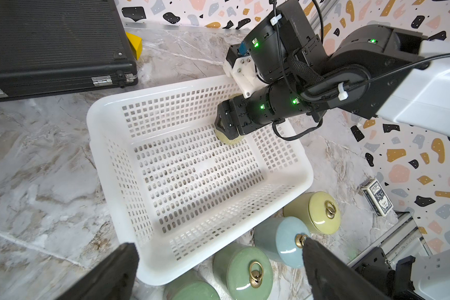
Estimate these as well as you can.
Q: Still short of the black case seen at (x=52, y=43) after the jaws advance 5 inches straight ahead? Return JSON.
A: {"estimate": true}
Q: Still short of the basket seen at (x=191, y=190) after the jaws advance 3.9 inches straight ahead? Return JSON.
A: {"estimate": true}
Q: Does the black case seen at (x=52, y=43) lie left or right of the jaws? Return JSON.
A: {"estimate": "left"}
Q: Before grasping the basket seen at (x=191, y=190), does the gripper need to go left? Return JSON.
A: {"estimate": true}
